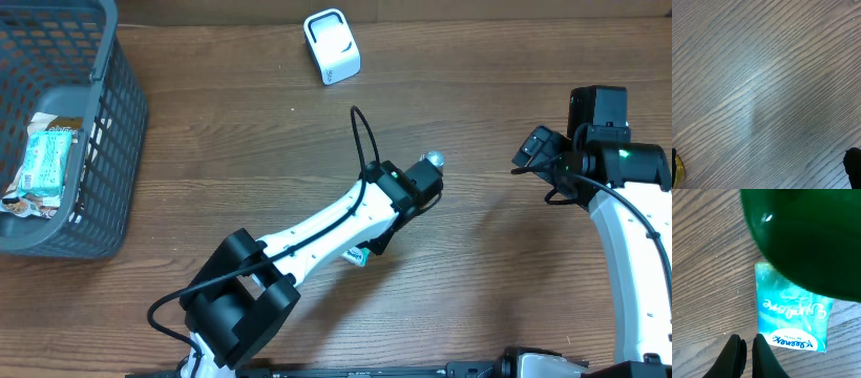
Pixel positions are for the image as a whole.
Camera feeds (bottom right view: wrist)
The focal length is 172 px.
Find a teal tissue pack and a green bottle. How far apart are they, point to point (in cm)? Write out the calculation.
Teal tissue pack: pixel (792, 317), depth ≈ 12.1 cm
Green bottle: pixel (831, 241), depth ≈ 11.7 cm
Difference across the image ≈ 5.9 cm
Depth difference = 12.1 - 11.7 = 0.4 cm
Distance = sqrt(difference across the image^2 + depth difference^2) = sqrt(5.9^2 + 0.4^2) = 5.9 cm
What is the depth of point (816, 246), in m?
0.121
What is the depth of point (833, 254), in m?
0.120
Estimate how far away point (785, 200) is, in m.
0.116
